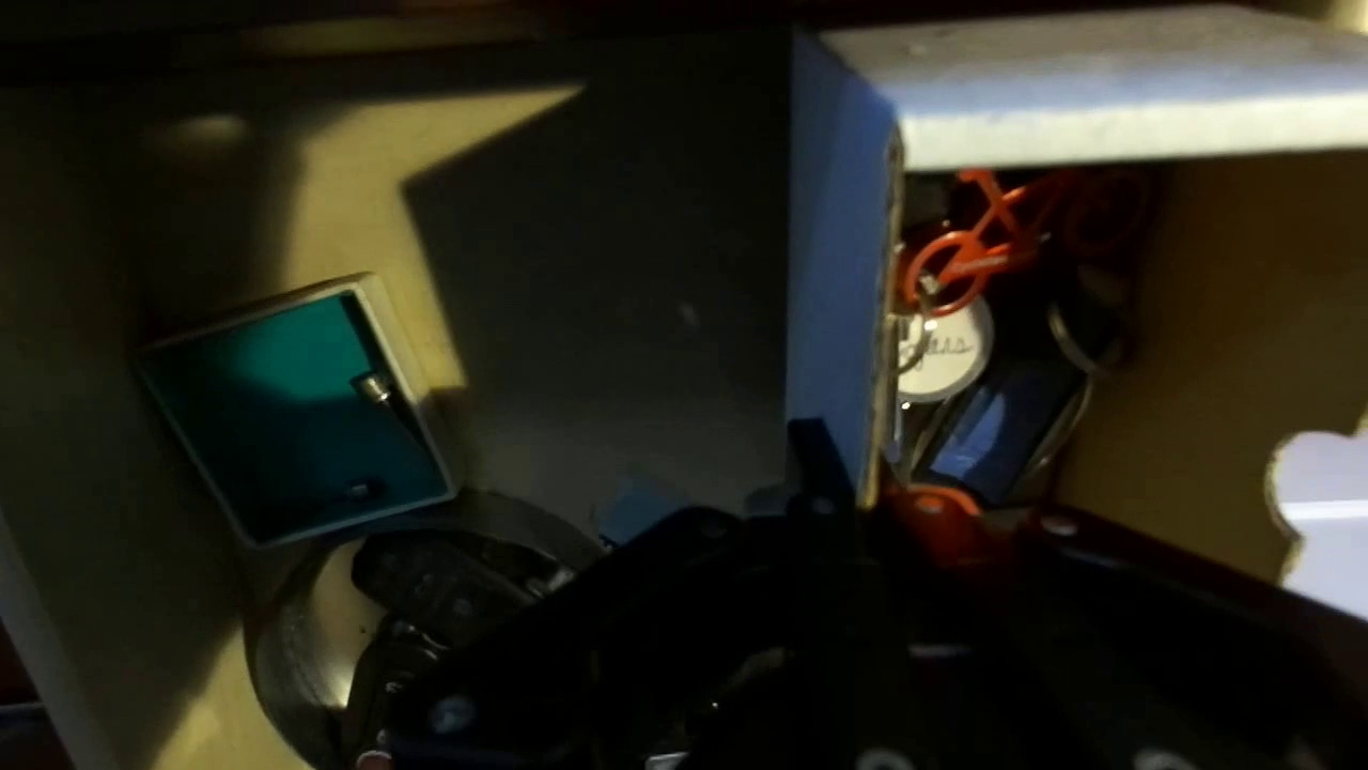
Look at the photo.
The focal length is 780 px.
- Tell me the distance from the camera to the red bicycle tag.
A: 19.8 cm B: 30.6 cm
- A
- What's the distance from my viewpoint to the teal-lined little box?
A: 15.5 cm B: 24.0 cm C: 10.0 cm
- B
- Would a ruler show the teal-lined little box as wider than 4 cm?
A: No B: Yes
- B
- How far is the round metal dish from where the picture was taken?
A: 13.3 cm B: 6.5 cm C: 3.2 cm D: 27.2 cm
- D
